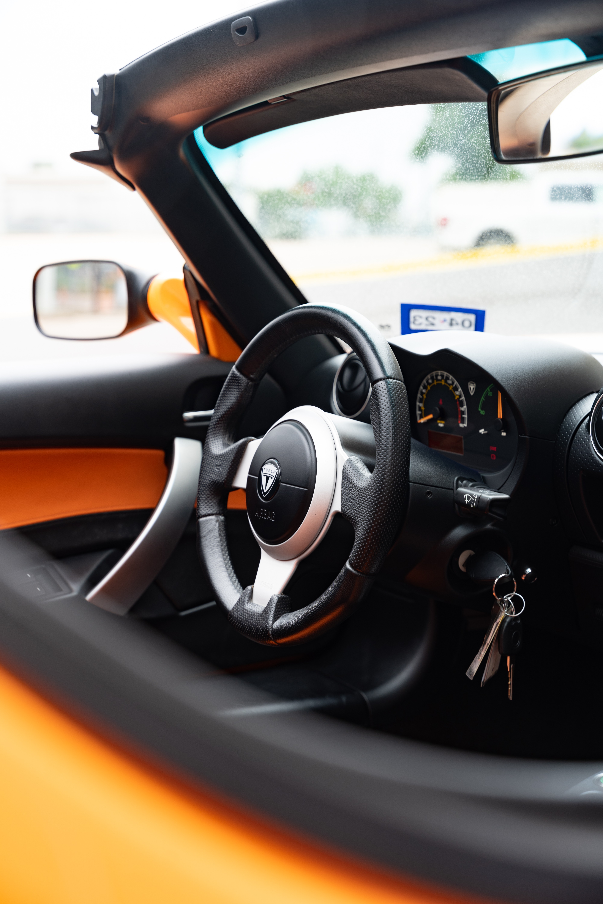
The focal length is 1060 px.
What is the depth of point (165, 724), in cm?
60.8
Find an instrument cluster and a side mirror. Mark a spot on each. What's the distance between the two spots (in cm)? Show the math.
Instrument cluster: at (466, 418), depth: about 119.3 cm
Side mirror: at (89, 300), depth: about 146.1 cm
Gap in the image plane: about 50.7 cm
Depth gap = 146.1 - 119.3 = 26.8 cm
Distance = sqrt(gap in the image plane^2 + depth gap^2) = sqrt(50.7^2 + 26.8^2) = 57.3 cm
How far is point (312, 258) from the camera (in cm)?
141.4
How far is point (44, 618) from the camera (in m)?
0.623
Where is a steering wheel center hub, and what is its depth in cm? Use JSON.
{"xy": [281, 482], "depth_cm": 105.5}
